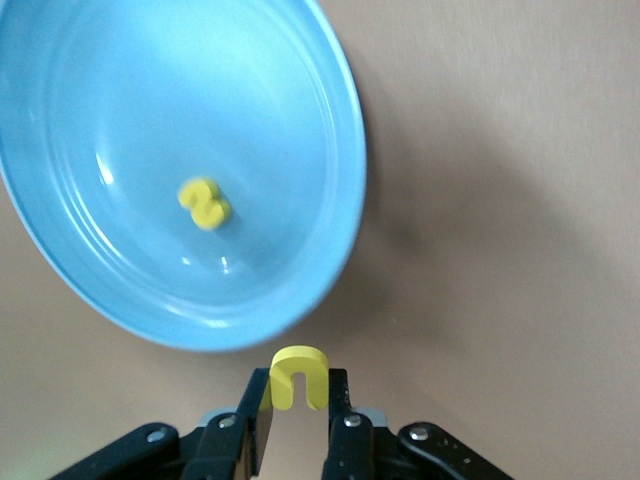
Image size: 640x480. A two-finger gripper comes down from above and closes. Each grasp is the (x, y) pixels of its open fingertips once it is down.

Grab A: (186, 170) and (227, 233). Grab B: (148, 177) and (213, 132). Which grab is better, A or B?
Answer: A

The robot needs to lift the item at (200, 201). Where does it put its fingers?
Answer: [[181, 220], [234, 183]]

